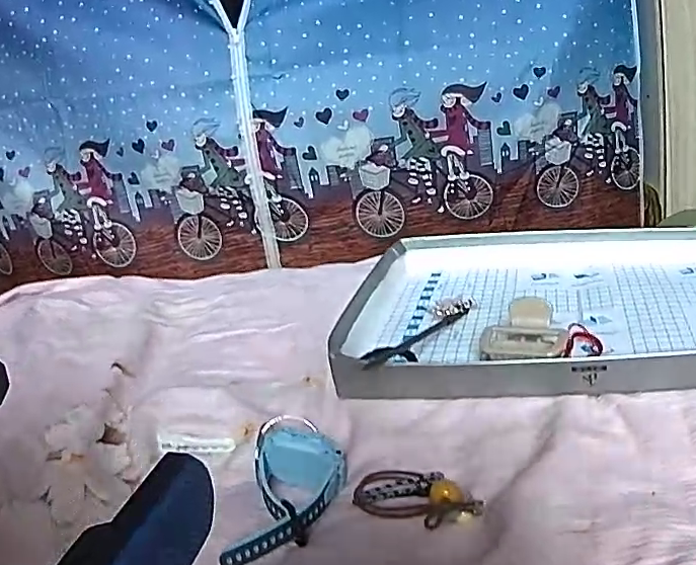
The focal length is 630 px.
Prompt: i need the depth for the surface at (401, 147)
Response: About 1.143m from the camera.

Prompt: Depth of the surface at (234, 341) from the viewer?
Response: About 0.561m from the camera.

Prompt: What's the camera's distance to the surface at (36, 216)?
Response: Around 1.251m.

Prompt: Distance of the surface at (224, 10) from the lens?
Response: The depth is 1.088m.

